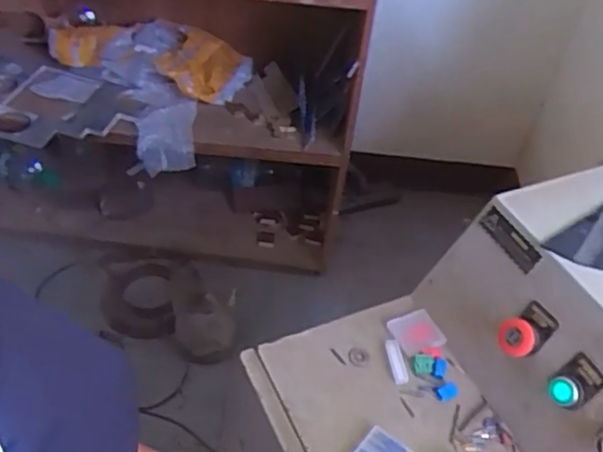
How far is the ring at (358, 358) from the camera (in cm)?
74.0
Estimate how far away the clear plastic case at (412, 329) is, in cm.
76.4
